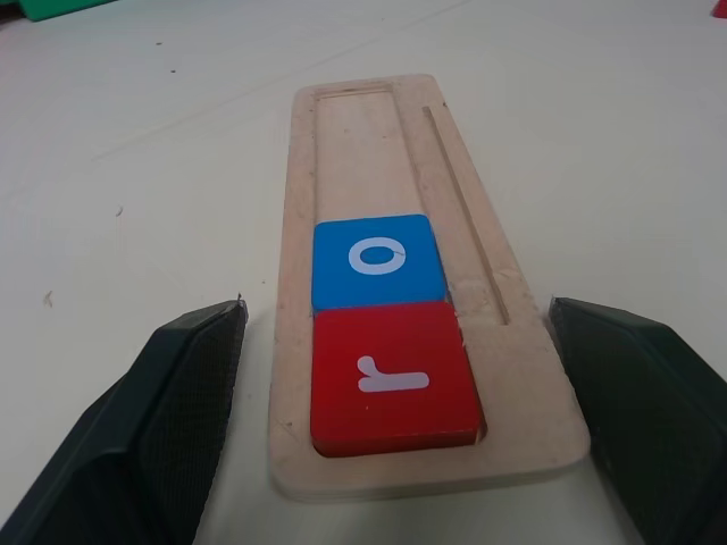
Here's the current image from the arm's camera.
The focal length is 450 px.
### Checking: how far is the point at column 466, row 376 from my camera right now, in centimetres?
About 8.3 cm.

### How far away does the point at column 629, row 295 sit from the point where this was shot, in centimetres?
About 10.8 cm.

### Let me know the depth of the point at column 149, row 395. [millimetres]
About 64 mm.

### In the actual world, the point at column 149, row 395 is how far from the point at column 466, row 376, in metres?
About 0.053 m.

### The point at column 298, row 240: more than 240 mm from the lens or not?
No.

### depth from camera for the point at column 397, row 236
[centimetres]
About 11.2 cm.

